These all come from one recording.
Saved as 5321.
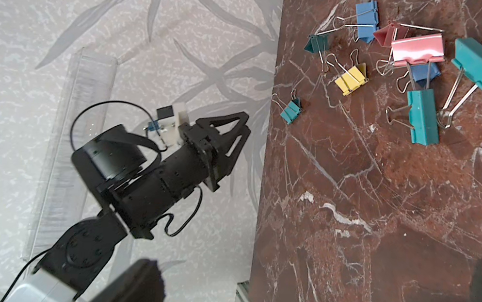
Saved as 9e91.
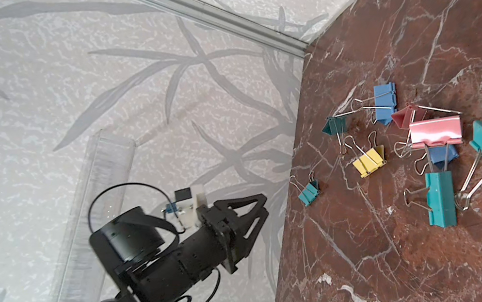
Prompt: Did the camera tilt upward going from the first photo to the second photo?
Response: Yes

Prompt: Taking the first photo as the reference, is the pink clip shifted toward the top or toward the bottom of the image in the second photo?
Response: Toward the bottom

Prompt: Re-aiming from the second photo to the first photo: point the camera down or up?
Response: Down

